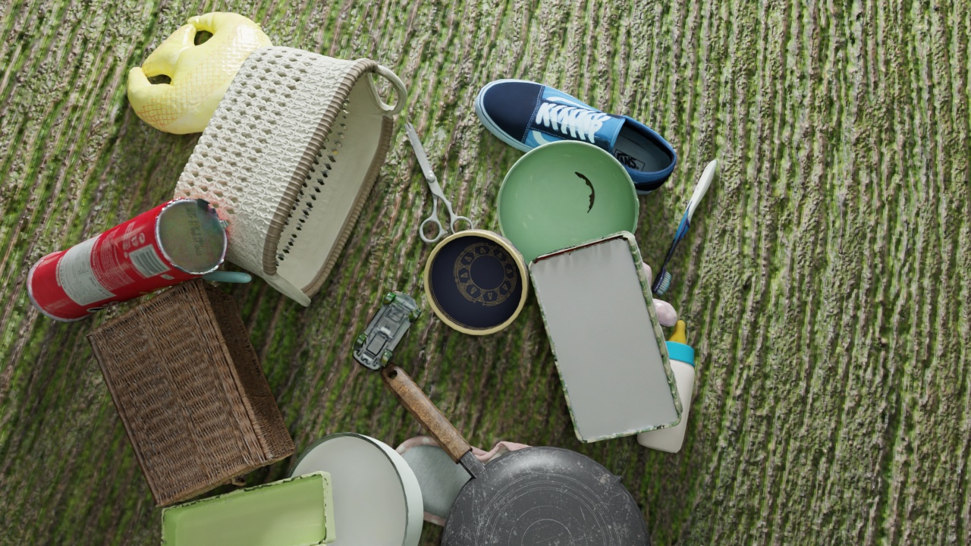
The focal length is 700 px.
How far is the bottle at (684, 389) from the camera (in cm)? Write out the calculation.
Edges: (684, 322), (647, 447)
Physical size across the view ≈ 14.5 cm
Size in the image = √((684 - 647)² + (447 - 322)²) = 130 px
Distance from the camera = focal length × physical size / size in the image = 700 × 14.5 / 130 = 78.1 cm
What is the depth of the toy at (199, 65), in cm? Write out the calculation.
Edges: (237, 13), (149, 124)
Physical size across the view ≈ 15.6 cm
Size in the image = √((237 - 149)² + (124 - 13)²) = 142 px
Distance from the camera = focal length × physical size / size in the image = 700 × 15.6 / 142 = 76.9 cm
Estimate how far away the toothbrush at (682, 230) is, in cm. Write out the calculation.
Edges: (711, 160), (656, 295)
Physical size across the view ≈ 17.3 cm
Size in the image = √((711 - 656)² + (295 - 160)²) = 146 px
Distance from the camera = focal length × physical size / size in the image = 700 × 17.3 / 146 = 82.9 cm
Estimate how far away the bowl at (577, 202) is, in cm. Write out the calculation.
Edges: (497, 219), (632, 179)
Physical size across the view ≈ 15.5 cm
Size in the image = √((632 - 497)² + (219 - 179)²) = 141 px
Distance from the camera = focal length × physical size / size in the image = 700 × 15.5 / 141 = 77.0 cm
